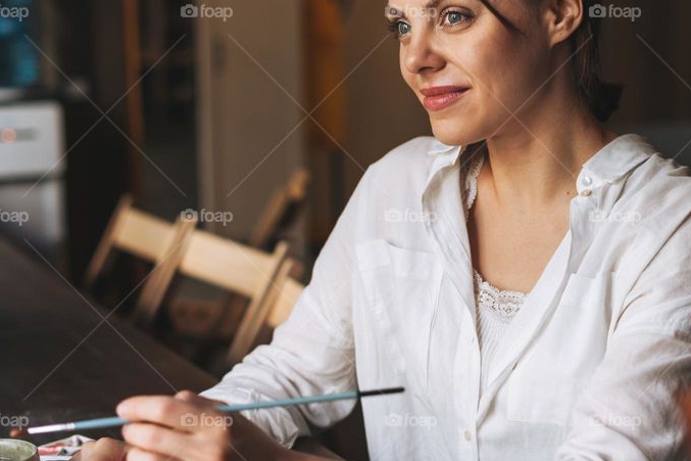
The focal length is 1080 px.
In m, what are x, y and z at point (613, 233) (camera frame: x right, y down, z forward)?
(0.31, 0.00, 1.22)

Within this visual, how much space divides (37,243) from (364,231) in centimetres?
369

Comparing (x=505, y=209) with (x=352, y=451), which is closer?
(x=505, y=209)

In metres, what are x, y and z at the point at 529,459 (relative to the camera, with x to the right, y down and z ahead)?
(0.22, 0.27, 1.28)

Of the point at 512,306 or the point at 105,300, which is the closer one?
the point at 512,306

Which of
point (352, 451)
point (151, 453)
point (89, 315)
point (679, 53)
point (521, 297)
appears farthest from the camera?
point (679, 53)

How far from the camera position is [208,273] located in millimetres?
2049

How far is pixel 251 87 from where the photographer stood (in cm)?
568

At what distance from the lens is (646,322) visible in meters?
1.10

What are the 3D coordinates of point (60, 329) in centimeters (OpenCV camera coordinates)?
(-45, 16, 174)

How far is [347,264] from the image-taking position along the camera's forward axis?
1476 mm

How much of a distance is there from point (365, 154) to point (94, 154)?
146 centimetres

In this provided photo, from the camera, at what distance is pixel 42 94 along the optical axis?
15.9 ft

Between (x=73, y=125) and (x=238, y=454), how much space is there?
433cm

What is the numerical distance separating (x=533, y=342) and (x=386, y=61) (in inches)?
187

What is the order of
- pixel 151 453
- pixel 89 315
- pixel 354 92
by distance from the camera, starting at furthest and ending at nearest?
pixel 354 92 > pixel 89 315 > pixel 151 453

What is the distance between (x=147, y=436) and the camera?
2.68 feet

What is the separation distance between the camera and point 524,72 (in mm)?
1295

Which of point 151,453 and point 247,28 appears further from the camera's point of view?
point 247,28

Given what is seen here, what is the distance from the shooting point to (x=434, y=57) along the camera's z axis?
127 cm

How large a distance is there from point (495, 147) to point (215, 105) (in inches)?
171

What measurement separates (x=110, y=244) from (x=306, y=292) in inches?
47.0

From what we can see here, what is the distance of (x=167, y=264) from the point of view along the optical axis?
2.19 metres
